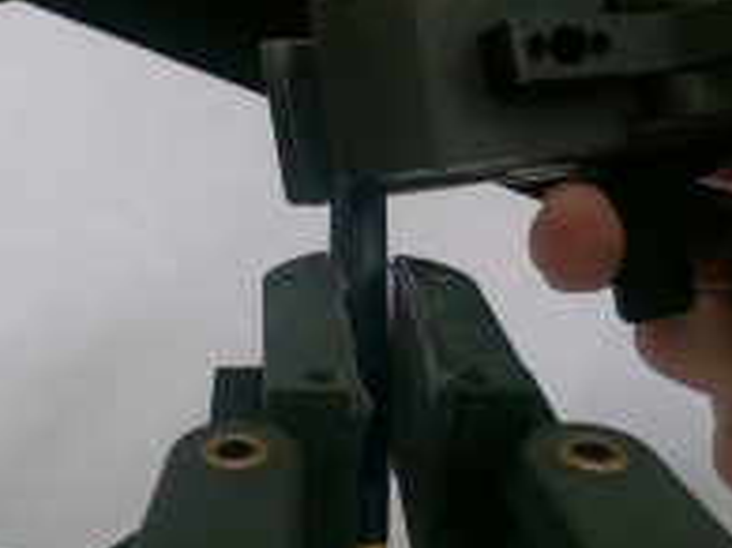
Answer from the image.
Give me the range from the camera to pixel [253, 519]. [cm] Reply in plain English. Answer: I'd estimate 6.3 centimetres.
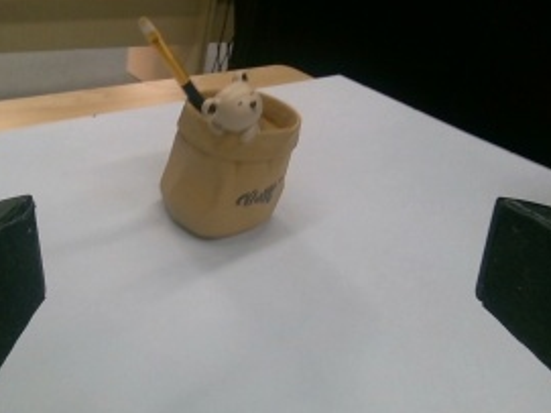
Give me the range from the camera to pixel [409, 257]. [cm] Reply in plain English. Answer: I'd estimate 33.0 centimetres.
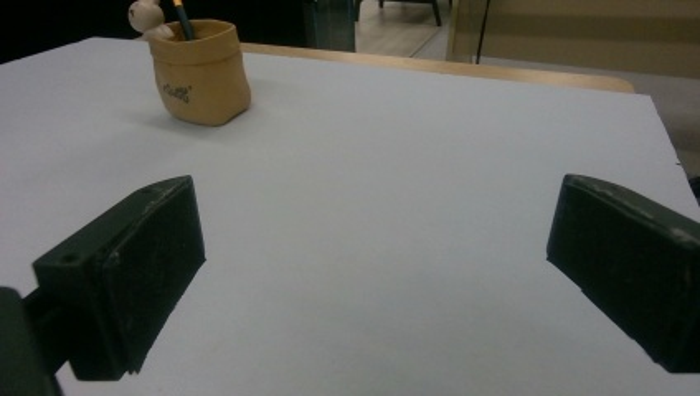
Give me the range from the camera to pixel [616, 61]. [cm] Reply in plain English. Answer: I'd estimate 131.2 centimetres.
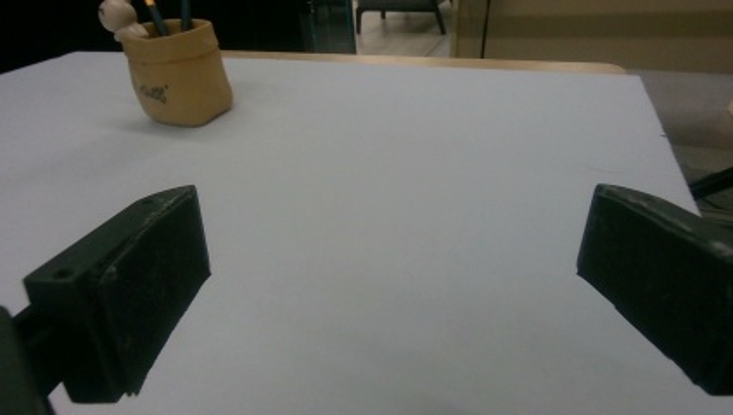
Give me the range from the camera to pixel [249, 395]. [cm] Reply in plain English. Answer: I'd estimate 13.9 centimetres.
